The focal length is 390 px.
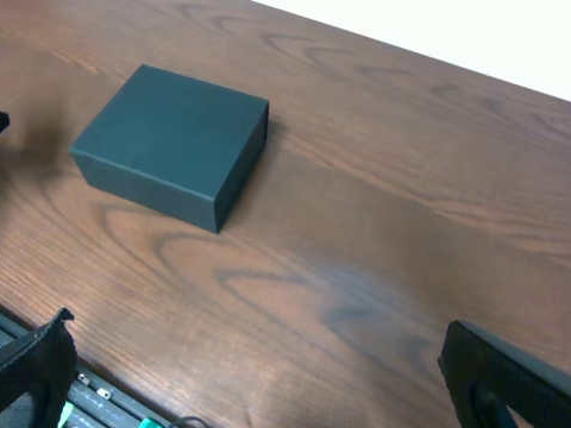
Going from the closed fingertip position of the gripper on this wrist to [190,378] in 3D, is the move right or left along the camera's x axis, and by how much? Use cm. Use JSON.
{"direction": "left", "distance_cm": 9.5}

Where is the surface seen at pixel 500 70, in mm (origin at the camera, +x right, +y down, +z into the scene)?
(386, -259, 724)

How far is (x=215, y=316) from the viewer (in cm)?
45.0

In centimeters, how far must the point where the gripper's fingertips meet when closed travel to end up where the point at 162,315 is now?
38.4

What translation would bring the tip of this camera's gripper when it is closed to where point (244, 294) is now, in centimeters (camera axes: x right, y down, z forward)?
(-4.3, 6.3, 37.3)

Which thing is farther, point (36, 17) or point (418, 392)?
point (36, 17)

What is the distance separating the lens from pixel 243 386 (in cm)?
41.2

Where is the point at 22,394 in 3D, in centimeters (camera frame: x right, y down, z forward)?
(-5.2, 3.6, 7.2)

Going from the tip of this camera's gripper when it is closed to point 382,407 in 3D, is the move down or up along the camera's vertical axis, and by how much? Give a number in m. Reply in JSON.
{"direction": "down", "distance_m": 0.170}

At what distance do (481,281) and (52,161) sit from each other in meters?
0.615

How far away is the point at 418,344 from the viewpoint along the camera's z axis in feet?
1.497

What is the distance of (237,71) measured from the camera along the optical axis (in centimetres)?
68.1

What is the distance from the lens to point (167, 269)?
18.66 inches

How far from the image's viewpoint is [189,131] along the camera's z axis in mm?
487

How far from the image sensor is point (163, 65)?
0.675 meters

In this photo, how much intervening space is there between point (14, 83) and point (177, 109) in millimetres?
349

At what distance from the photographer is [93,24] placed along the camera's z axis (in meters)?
0.724

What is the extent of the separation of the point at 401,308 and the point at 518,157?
13.20 inches

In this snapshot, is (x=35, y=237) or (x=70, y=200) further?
(x=70, y=200)

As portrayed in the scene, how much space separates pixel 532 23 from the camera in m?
0.651

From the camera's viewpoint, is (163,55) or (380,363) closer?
(380,363)

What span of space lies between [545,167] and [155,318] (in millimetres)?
612

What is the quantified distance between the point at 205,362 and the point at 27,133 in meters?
0.450

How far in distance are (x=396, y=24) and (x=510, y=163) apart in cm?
33.0

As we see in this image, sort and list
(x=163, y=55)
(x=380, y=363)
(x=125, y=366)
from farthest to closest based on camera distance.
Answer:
(x=163, y=55), (x=380, y=363), (x=125, y=366)

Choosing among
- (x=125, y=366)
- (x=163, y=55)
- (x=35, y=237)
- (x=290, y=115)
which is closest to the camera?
(x=125, y=366)

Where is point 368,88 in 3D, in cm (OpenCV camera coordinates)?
(14.3, -21.9, 68.6)
